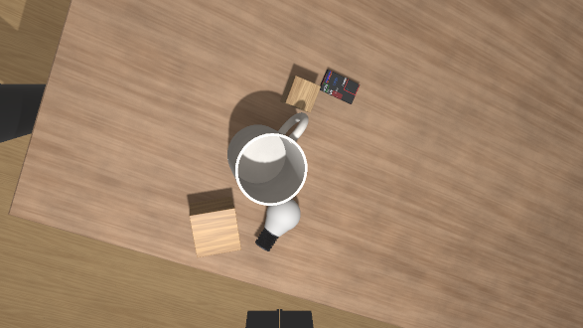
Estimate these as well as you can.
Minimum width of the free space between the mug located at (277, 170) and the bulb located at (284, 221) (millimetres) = 20
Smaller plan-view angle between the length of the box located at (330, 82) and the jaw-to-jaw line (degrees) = 23
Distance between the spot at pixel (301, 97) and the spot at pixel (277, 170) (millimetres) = 107
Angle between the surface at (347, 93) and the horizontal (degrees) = 1
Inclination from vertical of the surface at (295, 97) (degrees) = 90
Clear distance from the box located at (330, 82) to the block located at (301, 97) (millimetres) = 8
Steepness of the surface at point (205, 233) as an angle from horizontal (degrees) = 0
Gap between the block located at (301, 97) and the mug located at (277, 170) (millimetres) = 8
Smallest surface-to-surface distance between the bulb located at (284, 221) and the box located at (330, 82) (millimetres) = 152
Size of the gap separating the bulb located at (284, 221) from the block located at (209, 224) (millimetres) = 24
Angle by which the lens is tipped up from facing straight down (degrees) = 17
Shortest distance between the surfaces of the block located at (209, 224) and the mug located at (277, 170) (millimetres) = 27
